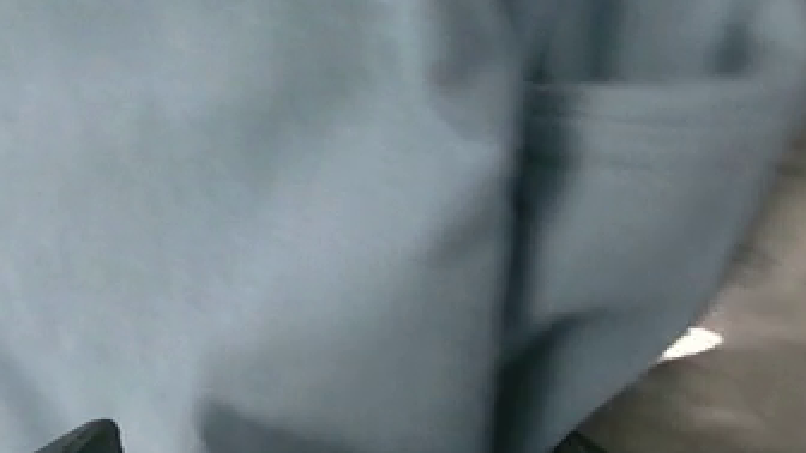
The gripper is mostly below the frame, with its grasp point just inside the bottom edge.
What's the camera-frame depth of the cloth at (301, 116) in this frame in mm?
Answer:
about 121 mm
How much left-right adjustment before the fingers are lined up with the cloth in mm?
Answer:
left by 2 mm
